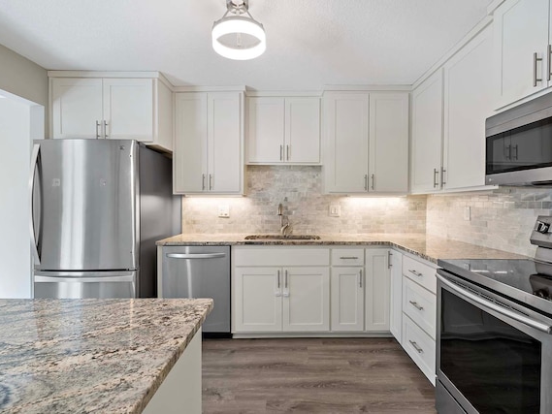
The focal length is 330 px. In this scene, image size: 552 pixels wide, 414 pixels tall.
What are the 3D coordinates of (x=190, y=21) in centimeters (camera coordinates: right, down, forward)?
(-52, -112, 202)

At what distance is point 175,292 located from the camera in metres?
2.93

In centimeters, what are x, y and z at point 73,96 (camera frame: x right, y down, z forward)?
(-173, -95, 288)

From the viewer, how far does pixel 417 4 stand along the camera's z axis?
1.81 metres

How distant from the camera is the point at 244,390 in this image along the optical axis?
2198mm

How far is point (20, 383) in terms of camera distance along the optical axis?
2.09ft

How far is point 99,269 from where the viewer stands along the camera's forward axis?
2.63 m

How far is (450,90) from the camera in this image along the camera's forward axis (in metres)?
2.36

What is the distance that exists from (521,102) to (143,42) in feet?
7.60

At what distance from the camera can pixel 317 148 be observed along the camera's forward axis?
3.29 m

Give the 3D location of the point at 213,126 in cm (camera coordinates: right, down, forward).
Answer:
(-60, -78, 322)

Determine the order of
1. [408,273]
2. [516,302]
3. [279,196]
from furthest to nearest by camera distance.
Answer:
1. [279,196]
2. [408,273]
3. [516,302]

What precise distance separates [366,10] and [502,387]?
6.44ft

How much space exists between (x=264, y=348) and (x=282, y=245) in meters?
0.88

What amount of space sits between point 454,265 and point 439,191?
3.32 feet

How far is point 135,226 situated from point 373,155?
2.21 m

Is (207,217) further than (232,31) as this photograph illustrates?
Yes

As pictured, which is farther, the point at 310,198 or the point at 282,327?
the point at 310,198

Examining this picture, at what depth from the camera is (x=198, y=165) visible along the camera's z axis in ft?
10.6

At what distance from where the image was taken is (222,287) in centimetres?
293

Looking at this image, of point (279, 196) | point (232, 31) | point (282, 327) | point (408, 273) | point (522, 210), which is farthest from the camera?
point (279, 196)

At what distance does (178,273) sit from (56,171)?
1.25 metres
